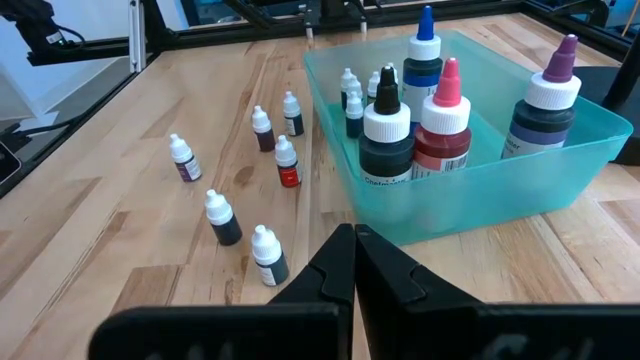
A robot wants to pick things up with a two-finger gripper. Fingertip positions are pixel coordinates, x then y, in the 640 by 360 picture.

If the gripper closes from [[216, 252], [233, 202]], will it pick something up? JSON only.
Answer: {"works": true}

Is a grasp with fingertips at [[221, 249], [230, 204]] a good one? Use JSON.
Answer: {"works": true}

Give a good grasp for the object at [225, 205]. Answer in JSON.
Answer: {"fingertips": [[200, 237], [250, 215]]}

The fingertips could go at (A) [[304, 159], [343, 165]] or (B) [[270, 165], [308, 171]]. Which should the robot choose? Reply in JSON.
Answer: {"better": "B", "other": "finger_hits_object"}

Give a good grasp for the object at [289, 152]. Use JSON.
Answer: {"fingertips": [[267, 174], [310, 165]]}

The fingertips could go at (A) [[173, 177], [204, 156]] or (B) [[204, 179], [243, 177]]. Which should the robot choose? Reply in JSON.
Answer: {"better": "A", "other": "misses"}

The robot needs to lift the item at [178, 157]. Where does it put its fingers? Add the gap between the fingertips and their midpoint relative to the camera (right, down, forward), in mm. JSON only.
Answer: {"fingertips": [[171, 164], [202, 168]], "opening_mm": 36, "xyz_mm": [-131, -15, 311]}

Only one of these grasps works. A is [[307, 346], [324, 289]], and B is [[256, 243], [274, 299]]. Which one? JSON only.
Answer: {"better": "B", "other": "misses"}

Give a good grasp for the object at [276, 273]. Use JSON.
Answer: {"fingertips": [[244, 278], [301, 256]]}

